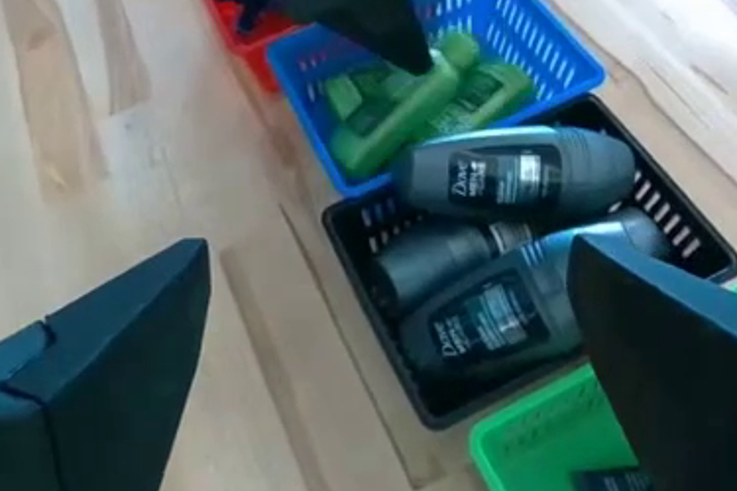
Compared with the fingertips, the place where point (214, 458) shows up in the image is lower.
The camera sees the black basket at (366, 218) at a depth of 32.0 cm.
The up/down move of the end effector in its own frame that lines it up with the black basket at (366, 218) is 8.1 cm down.
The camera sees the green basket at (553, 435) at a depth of 28.8 cm.
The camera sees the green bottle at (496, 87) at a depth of 37.0 cm.
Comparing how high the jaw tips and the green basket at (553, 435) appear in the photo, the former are higher.
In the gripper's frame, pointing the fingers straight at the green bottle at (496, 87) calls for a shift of 7.7 cm right and 3.2 cm down.
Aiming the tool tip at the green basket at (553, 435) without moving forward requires 8.4 cm right and 16.0 cm down.
